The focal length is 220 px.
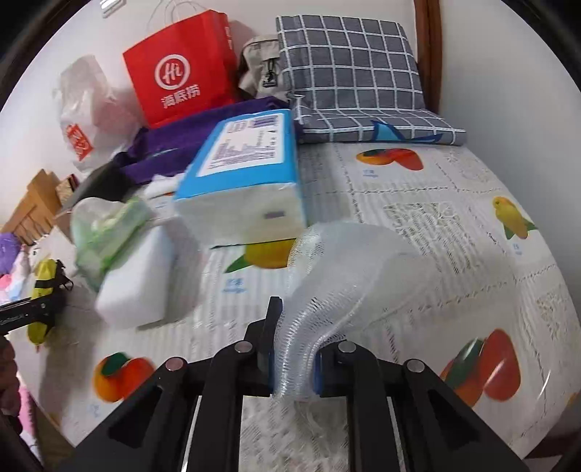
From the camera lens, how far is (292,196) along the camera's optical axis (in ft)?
0.462

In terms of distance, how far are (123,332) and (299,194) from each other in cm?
17.8

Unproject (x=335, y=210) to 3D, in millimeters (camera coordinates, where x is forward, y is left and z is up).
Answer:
(189, -35, 31)

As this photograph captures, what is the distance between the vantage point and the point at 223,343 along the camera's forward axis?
0.413 ft

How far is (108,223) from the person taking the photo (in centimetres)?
12.5

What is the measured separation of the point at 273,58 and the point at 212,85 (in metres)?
0.138

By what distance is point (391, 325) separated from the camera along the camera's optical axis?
0.393 ft

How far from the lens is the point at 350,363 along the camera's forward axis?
0.070 meters

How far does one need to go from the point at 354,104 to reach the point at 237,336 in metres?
0.401

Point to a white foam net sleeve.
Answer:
(348, 275)

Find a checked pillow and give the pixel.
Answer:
(352, 73)

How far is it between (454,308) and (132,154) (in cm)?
56.1

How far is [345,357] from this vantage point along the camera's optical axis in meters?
0.073

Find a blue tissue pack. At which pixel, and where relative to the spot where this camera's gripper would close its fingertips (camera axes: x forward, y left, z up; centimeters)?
(251, 170), offset (1.2, 3.0, 8.7)

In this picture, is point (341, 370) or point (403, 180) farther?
point (403, 180)

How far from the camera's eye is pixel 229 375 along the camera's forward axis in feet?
0.202

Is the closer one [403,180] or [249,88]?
[403,180]

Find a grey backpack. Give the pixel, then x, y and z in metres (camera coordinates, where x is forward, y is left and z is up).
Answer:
(260, 65), at (0.344, 0.071, 0.371)

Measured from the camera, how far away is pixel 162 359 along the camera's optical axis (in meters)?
0.120

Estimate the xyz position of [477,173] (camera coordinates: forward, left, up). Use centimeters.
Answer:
(21.2, -24.2, 9.8)

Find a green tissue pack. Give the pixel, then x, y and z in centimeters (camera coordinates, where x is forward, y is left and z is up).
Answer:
(105, 232), at (12.2, 14.0, 1.1)

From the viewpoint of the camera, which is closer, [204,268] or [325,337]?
[325,337]

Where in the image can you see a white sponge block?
[142, 279]
